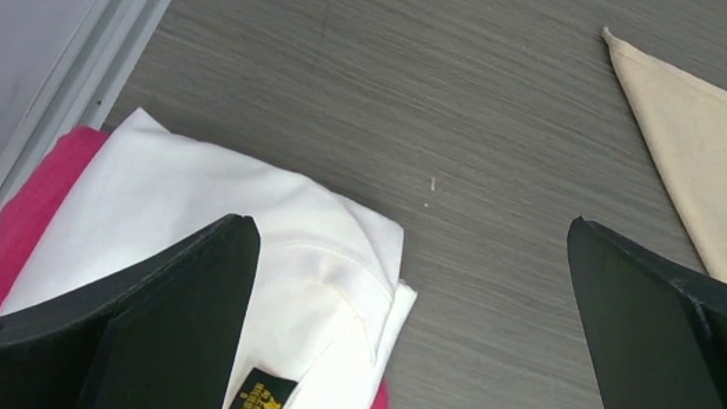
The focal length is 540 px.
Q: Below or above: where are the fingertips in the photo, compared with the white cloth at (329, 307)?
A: Above.
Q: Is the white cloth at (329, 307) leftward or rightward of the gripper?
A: Left.
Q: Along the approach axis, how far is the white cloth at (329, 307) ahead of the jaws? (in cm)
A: 7.0 cm.
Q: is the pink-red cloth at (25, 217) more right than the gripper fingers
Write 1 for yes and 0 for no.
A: 0
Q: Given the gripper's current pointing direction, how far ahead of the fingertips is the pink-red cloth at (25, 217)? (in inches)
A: 4.3 in.
